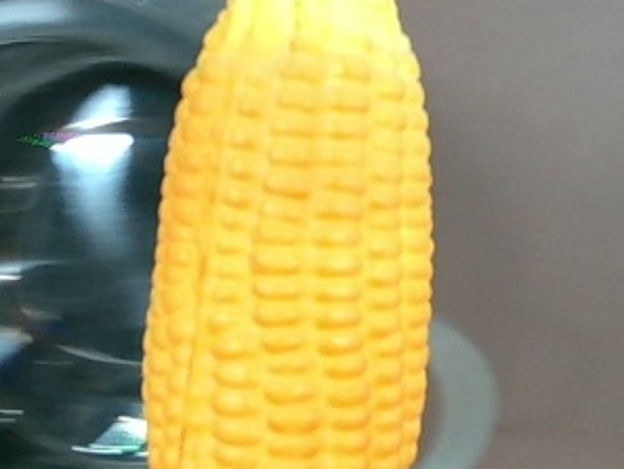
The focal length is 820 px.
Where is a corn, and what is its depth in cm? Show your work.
Location: (286, 327)
Endpoints: (157, 253), (429, 269)
Apparent size = sqrt((429 - 157)^2 + (269 - 253)^2) = 272 px
Physical size ≈ 4.3 cm
Depth = focal length * physical size / apparent size = 820 * 4.3 / 272 = 13.0 cm
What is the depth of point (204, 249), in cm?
12.2
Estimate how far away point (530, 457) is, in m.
0.411
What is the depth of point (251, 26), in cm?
12.4
